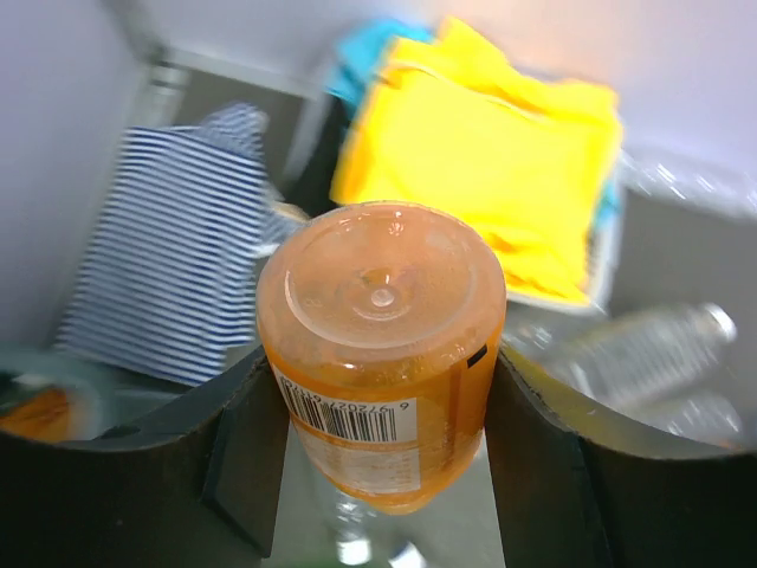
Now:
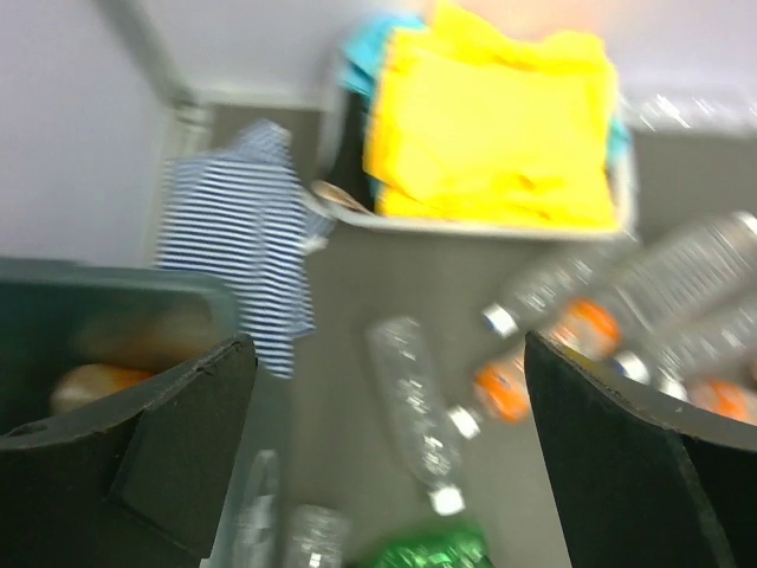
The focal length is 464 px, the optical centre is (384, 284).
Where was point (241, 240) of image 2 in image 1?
[192, 231]
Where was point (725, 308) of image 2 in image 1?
[674, 397]
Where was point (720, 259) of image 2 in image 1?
[681, 350]
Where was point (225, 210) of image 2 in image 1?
[180, 194]
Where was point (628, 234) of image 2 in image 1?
[598, 309]
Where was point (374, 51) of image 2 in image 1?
[371, 56]
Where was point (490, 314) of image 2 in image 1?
hidden
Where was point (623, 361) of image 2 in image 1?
hidden
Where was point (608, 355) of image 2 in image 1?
hidden
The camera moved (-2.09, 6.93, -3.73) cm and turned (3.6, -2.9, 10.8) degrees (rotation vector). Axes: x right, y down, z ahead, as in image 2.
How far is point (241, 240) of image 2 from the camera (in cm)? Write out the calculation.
In image 1: (192, 231)
Lens distortion: small
With the camera's turn undone = (192, 231) rotated by (-3.6, 2.9, -10.8) degrees = (216, 295)
Shift in y = 295 − 240 = 55 px
Pixels from centre = 295 − 284 = 11 px
Depth = (focal length × move down − pixels from centre × move ahead) ÷ shift = (464 × 6.93 − 11 × (-3.73)) ÷ 55 = (3215.52 − (-41.03)) ÷ 55 = 3256.55 ÷ 55 = 59.2 cm
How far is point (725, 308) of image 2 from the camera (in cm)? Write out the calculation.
In image 1: (674, 397)
Lens distortion: small
With the camera's turn undone = (674, 397) rotated by (-3.6, 2.9, -10.8) degrees = (732, 371)
Shift in y = 371 − 308 = 63 px
Pixels from centre = 371 − 284 = 87 px
Depth = (focal length × move down − pixels from centre × move ahead) ÷ shift = (464 × 6.93 − 87 × (-3.73)) ÷ 63 = (3215.52 − (-324.51)) ÷ 63 = 3540.03 ÷ 63 = 56.2 cm
